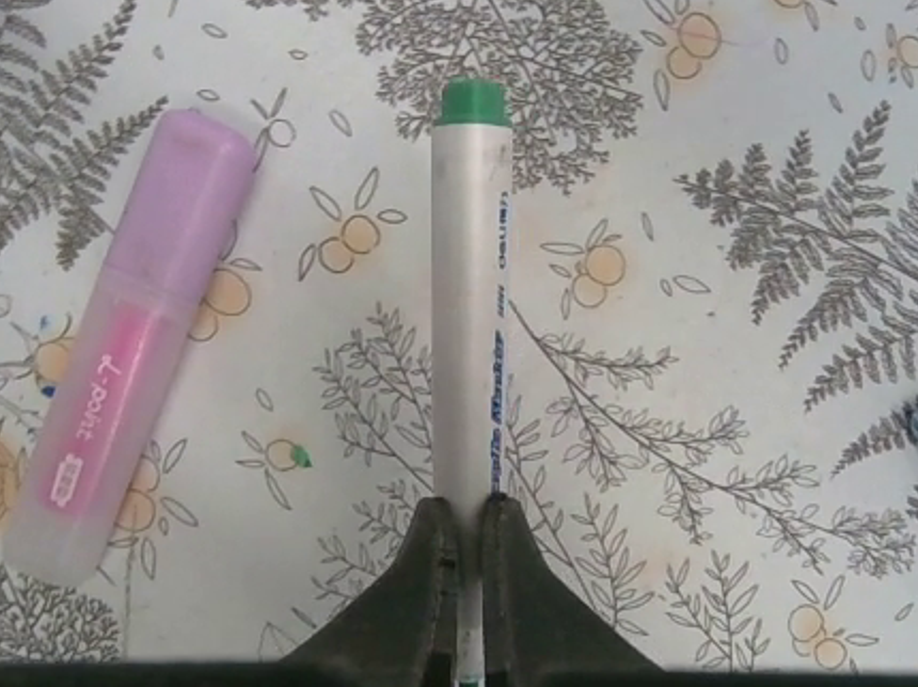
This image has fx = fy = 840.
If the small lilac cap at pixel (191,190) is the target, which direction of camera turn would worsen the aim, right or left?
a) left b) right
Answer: b
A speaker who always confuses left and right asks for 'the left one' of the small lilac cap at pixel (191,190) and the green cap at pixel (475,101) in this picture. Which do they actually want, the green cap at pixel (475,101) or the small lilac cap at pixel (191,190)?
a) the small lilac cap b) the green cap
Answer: b
